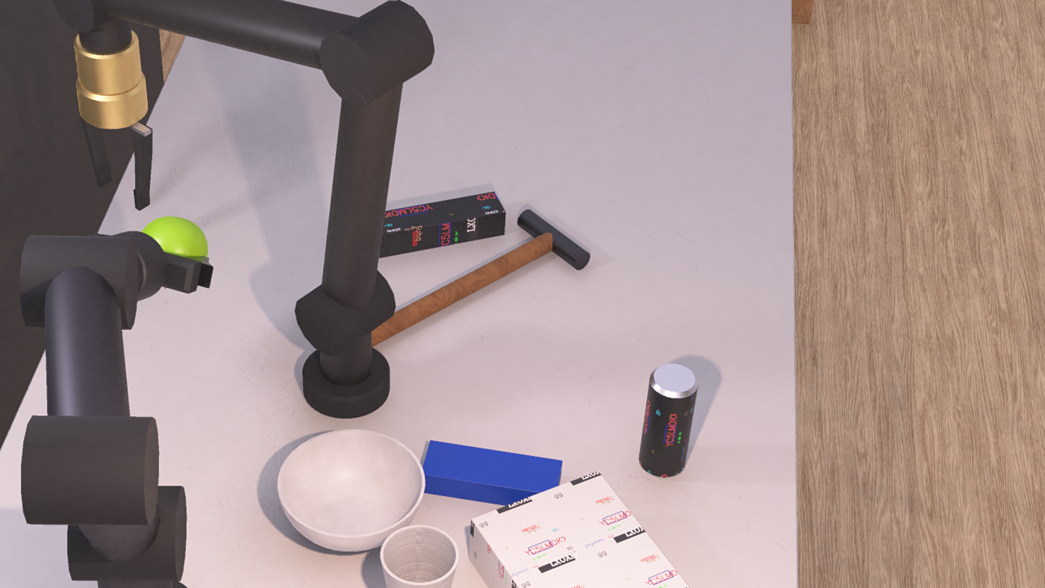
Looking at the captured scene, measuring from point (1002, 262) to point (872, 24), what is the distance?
0.83 m

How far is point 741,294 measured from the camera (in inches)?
90.51

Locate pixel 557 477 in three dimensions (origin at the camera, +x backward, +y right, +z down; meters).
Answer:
(-2.003, 0.038, 0.202)

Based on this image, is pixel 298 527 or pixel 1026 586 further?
pixel 1026 586

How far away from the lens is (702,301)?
228.4 centimetres

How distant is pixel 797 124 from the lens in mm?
3807

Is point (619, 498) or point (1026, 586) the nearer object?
point (619, 498)

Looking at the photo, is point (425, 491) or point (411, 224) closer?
point (425, 491)

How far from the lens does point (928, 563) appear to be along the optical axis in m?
2.92

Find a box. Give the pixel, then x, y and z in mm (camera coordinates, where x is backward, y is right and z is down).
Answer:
(442, 224), at (-2312, -102, -88)

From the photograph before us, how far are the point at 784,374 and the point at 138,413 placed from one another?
761mm

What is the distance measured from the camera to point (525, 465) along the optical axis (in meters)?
2.01

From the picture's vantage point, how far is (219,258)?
7.533 feet

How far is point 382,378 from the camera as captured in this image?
209.9cm

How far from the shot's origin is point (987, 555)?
115.58 inches

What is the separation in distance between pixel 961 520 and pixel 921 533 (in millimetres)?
78

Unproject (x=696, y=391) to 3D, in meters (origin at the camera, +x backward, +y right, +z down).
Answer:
(-1.978, 0.188, 0.105)

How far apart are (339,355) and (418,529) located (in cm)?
27.2

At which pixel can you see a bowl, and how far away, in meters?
(351, 489), 2.007 meters
